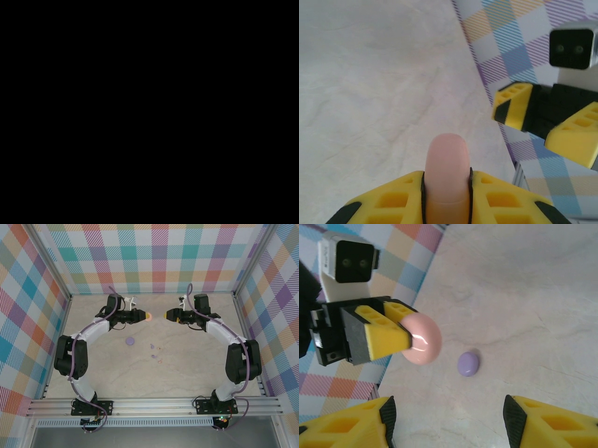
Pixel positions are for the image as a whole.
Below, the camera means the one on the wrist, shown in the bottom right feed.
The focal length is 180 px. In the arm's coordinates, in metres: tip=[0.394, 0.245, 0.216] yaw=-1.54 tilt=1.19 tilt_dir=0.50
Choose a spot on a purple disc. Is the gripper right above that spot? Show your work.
Purple disc: pixel (468, 364)
Going straight down, the gripper lands at: (582, 424)
Error right in the image ≈ -0.153 m
Error up in the image ≈ 0.114 m
Image right, in the arm's axes = (cos(yaw), sin(yaw)) = (cos(-1.54), sin(-1.54)) = (0.031, -1.000)
Image up, in the arm's axes = (-sin(yaw), cos(yaw)) = (1.000, 0.031)
Move = error right × image right + error up × image up = -0.153 × (0.031, -1.000) + 0.114 × (1.000, 0.031) = (0.109, 0.157) m
New position = tip + move = (0.394, 0.245) + (0.109, 0.157) = (0.503, 0.402) m
Distance to move = √(0.109² + 0.157²) = 0.191 m
Lined up (within 0.02 m)? 0.191 ≥ 0.02, so no
